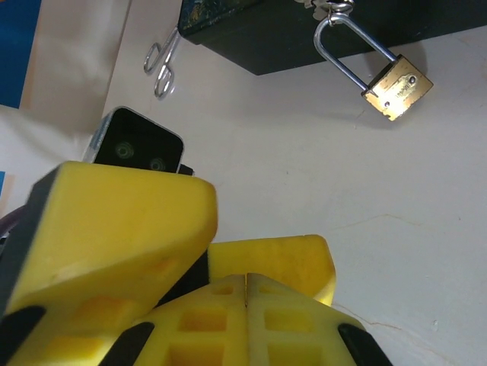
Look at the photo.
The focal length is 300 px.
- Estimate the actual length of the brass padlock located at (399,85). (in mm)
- 71 millimetres
